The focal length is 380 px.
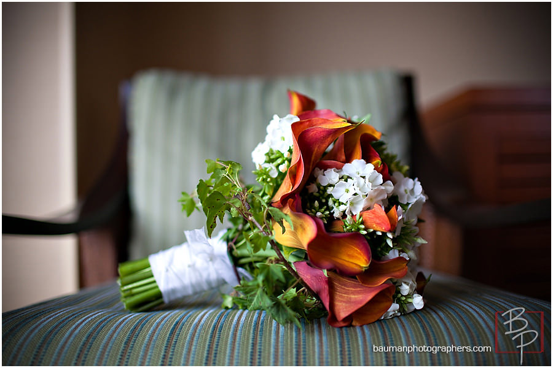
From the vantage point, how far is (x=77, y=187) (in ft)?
3.53

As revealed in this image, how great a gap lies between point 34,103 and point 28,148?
12cm

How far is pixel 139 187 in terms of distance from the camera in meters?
0.85

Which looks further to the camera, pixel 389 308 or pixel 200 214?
pixel 200 214

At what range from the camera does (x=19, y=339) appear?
38 cm

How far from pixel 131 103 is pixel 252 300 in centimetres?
66

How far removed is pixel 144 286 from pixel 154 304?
1.1 inches

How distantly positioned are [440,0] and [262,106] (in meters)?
1.03

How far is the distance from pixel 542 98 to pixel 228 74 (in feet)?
3.30

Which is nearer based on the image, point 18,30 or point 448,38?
point 18,30

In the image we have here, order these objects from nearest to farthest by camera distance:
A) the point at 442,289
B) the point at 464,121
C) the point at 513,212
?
the point at 442,289 → the point at 513,212 → the point at 464,121

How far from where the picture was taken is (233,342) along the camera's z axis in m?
0.37

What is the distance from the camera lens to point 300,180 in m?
0.37

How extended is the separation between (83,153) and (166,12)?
0.62 m

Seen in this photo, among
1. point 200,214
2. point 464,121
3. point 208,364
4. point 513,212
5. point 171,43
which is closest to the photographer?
point 208,364

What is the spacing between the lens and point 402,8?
1.50 m

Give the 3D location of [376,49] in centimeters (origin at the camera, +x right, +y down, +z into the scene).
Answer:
(39, -52, 149)

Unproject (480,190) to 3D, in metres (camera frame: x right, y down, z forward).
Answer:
(0.54, 0.02, 1.02)

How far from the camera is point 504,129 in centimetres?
102

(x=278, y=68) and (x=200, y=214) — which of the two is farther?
(x=278, y=68)

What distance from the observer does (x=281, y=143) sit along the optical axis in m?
0.41

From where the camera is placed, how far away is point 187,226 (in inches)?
32.6

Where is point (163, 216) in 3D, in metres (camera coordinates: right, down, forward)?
(-0.25, 0.07, 0.84)
